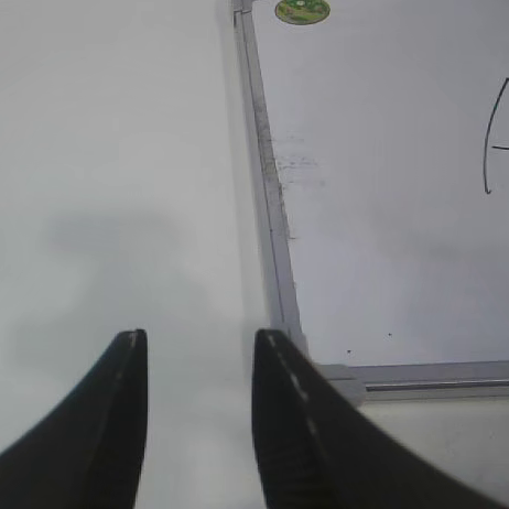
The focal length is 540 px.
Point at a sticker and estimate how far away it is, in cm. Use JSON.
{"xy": [301, 8], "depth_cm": 56.0}
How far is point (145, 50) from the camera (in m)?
0.556
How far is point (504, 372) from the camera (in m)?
0.310
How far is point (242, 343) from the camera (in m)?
0.342
